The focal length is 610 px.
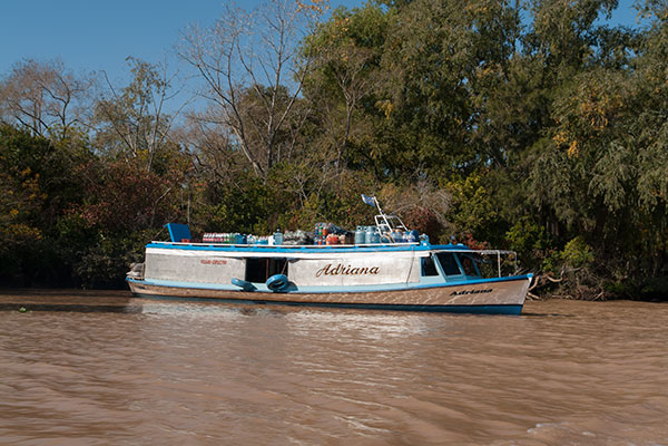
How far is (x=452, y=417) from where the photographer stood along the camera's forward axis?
575 centimetres

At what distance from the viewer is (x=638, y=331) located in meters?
13.7

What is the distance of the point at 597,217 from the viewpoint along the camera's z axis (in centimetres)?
2614

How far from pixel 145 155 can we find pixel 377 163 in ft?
37.7

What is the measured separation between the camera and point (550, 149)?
79.9ft

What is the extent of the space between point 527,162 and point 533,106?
7.82ft

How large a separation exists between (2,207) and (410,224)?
15655mm

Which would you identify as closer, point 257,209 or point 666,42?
point 666,42

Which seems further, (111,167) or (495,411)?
(111,167)

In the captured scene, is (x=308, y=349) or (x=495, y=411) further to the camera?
(x=308, y=349)

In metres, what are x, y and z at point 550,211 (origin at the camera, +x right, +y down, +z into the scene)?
(9.49, -0.51, 26.78)

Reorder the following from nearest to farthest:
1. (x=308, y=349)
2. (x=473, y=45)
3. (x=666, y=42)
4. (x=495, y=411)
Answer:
(x=495, y=411) < (x=308, y=349) < (x=666, y=42) < (x=473, y=45)

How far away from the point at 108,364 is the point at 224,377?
5.77ft

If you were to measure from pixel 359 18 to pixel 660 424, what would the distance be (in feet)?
99.8

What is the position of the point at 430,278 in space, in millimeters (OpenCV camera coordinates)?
(2632, 1506, 16703)

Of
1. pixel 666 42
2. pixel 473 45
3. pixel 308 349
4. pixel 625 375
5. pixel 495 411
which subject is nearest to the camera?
pixel 495 411

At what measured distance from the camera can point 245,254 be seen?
19344mm

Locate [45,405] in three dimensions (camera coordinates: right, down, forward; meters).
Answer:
(-2.76, 1.74, 5.84)

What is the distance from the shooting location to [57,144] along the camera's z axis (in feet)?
89.4

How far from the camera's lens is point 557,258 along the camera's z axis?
2611cm

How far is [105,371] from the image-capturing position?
7492 mm

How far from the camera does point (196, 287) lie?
65.6 ft

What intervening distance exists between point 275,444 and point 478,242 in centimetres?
2268
